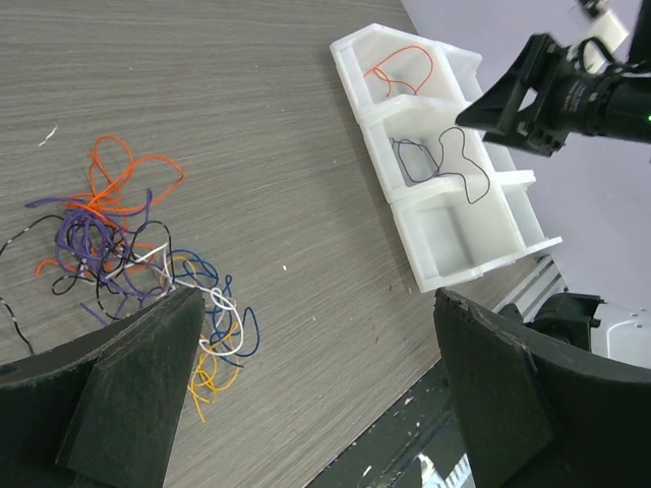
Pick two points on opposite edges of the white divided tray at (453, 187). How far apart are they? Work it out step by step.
Physical size ≈ 35.7 cm
Edges: (391, 28), (492, 268)
Size in the image = √((492 - 391)² + (268 - 28)²) = 260 px
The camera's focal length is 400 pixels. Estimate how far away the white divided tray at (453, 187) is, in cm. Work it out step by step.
Distance = focal length × physical size / size in the image = 400 × 35.7 / 260 = 54.9 cm
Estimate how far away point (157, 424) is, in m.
0.107
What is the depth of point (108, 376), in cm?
8.2
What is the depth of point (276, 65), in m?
0.513
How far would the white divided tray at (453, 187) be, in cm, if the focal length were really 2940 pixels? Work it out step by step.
Distance = focal length × physical size / size in the image = 2940 × 35.7 / 260 = 403.7 cm
